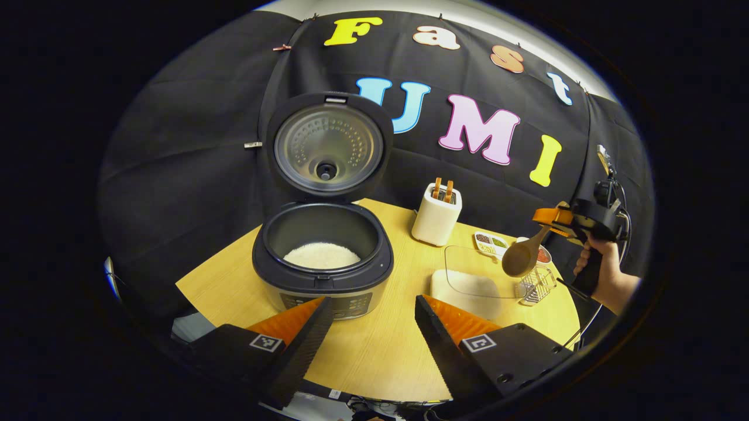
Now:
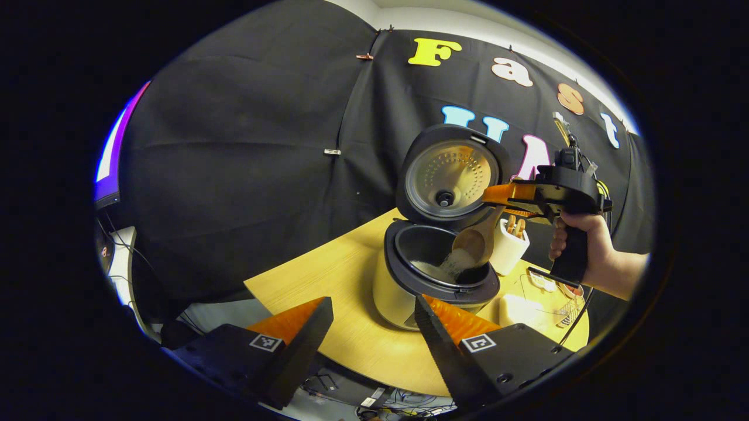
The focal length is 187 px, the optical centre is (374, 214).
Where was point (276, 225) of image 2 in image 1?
[213, 228]
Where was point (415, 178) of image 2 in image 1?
[286, 154]
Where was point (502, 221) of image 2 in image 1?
[429, 186]
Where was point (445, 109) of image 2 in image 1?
[359, 81]
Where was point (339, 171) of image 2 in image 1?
[263, 162]
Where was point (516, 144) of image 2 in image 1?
[440, 105]
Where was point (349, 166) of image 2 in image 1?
hidden
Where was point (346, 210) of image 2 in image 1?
[276, 201]
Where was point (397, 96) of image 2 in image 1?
[310, 78]
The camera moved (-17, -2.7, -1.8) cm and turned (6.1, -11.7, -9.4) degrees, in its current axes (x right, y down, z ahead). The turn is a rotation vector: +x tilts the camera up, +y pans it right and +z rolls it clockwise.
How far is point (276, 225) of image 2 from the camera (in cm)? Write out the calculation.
Same point in image 1: (213, 228)
Lens distortion: too large to triangulate
Depth ≈ 81.1 cm
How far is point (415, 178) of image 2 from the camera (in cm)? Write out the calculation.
Same point in image 1: (286, 154)
Lens distortion: too large to triangulate
Depth ≈ 38.4 cm
